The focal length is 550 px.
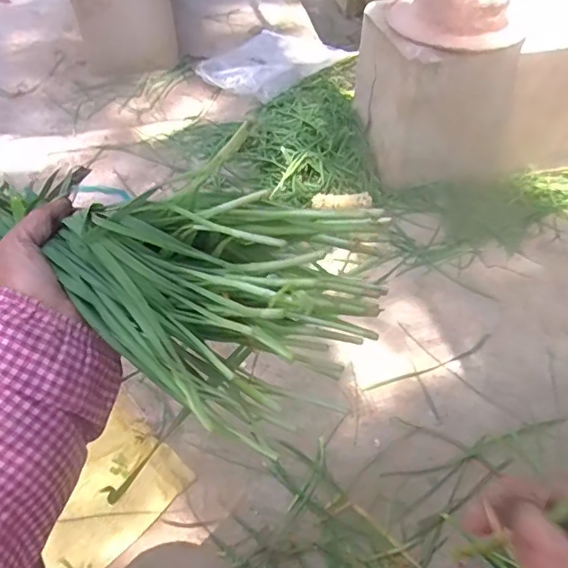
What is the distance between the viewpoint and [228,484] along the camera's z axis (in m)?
0.779

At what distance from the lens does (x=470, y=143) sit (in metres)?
1.172

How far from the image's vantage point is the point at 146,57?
1.768 meters

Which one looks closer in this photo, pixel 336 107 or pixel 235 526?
pixel 235 526

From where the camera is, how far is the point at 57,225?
377 millimetres

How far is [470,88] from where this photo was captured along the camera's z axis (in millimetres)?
1071

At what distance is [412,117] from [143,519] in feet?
2.873

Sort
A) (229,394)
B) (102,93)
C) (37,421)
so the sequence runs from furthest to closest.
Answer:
(102,93), (37,421), (229,394)

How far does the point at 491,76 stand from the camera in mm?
1057

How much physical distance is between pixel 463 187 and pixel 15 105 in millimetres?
1221

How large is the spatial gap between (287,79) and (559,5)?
0.712m

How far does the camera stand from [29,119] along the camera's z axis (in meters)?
1.518

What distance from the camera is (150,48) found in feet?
5.782

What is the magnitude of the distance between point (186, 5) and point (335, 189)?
128.8 centimetres

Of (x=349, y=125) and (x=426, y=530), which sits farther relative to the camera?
(x=349, y=125)

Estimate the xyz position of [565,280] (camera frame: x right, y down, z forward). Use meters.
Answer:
(0.523, -0.007, 1.027)

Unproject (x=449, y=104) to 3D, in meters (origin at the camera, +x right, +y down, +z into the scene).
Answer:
(0.326, -0.354, 1.089)

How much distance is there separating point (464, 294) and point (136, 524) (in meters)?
0.657

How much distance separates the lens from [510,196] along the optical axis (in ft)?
3.925

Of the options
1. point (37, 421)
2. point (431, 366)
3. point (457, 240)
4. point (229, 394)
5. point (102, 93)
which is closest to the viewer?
point (229, 394)

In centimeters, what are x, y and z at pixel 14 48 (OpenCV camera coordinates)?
(-87.3, -76.4, 179.1)

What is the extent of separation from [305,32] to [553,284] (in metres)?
1.221

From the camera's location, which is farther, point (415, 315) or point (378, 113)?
point (378, 113)
